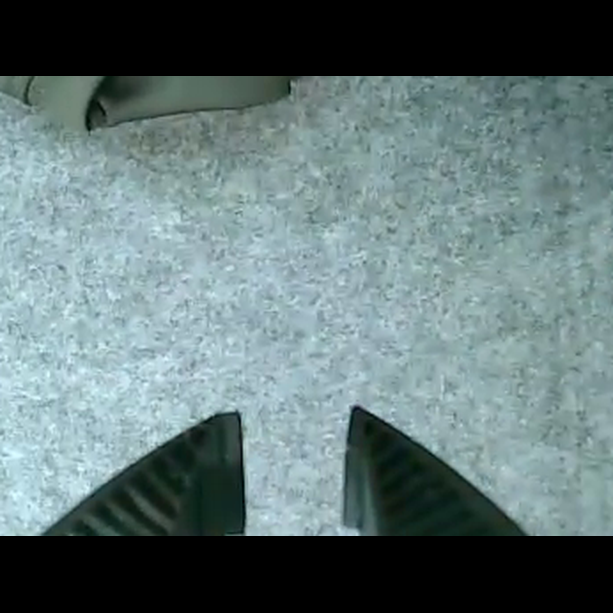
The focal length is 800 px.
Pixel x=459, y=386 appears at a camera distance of 0.228 m.
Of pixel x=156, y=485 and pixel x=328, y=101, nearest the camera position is pixel x=156, y=485.
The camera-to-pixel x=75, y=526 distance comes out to 0.103 m.
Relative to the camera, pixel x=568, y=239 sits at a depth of 0.212 m.
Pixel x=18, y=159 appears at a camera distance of 0.242 m.
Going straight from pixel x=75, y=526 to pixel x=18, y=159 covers 0.168 m.
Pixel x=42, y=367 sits 0.257 m from the camera.
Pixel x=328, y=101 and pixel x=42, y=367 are 0.125 m apart.
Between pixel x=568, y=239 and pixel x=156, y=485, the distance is 0.141 m.
